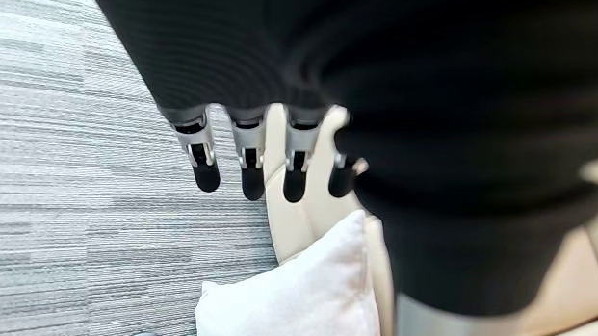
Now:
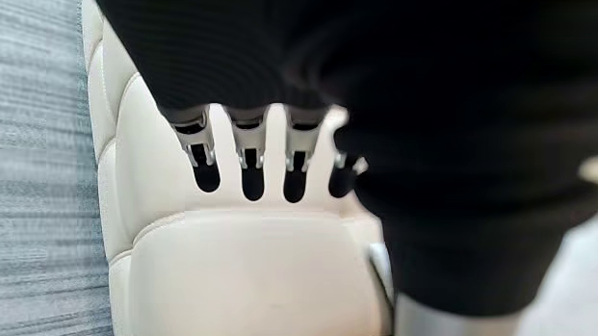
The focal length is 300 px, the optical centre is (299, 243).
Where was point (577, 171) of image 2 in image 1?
on the gripper
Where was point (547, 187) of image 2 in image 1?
on the gripper
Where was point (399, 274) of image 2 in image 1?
on the gripper
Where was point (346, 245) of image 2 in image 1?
hidden
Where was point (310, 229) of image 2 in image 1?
hidden
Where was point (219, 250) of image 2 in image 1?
hidden
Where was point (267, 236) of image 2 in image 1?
hidden
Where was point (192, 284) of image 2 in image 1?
[382, 265]
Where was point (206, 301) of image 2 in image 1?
hidden
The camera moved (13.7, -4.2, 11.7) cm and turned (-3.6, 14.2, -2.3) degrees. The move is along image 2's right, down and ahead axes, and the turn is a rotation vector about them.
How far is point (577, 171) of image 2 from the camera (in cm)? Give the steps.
Match in image 1: it moves with the camera, so can't triangulate
Depth ~ 5.7 cm
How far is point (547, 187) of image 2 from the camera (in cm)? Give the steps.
Match in image 1: it moves with the camera, so can't triangulate
Depth ~ 5.6 cm
